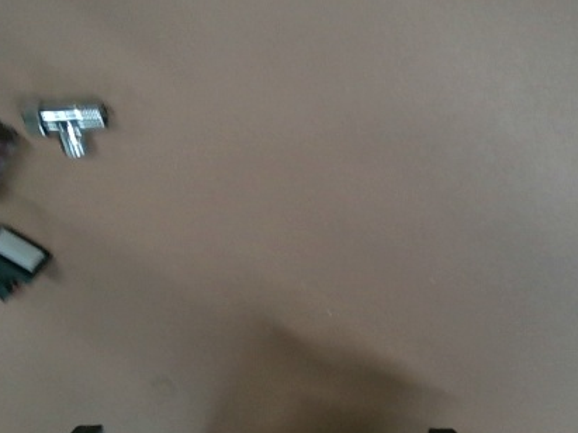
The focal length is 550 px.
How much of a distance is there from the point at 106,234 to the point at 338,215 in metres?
0.20

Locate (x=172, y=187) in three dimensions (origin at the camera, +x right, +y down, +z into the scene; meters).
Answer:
(-0.094, -0.023, 0.447)

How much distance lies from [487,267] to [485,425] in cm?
18.8

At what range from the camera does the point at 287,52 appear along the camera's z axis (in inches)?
15.85

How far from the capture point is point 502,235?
0.46m

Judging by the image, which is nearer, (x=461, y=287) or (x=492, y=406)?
(x=461, y=287)

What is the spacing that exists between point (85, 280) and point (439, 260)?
31.2 cm

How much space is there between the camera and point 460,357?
0.51 m

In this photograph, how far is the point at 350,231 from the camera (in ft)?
1.50

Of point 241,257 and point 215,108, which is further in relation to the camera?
point 241,257

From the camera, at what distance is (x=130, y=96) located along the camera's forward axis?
0.42 metres

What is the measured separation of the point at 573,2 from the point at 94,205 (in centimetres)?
39.2

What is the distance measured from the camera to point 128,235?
465mm

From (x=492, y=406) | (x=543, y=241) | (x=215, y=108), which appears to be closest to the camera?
(x=215, y=108)

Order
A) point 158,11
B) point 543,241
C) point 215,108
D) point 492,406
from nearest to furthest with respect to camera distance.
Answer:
point 158,11
point 215,108
point 543,241
point 492,406

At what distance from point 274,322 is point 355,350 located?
82 mm

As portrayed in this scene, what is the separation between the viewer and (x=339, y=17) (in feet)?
1.29

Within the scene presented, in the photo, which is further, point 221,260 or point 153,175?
point 221,260

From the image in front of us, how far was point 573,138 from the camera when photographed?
42.3 centimetres

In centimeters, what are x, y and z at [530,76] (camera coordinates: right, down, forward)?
(17.9, -10.3, 40.4)

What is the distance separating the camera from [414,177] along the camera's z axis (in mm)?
438

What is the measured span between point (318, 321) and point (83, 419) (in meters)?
0.27

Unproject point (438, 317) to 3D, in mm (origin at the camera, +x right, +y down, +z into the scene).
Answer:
(136, 92, 491)
